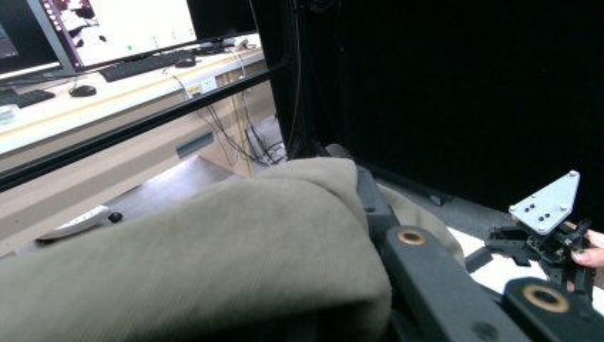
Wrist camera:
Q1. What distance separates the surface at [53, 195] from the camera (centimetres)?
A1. Approximately 119.4 cm.

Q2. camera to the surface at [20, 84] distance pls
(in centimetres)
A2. Approximately 134.9 cm.

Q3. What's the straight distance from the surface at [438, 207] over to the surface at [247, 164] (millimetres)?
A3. Approximately 1102 mm.

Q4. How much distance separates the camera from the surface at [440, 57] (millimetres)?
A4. Approximately 1207 mm.

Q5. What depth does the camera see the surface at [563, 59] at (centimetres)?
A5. Approximately 96.6 cm.

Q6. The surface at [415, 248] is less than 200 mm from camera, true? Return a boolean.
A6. True

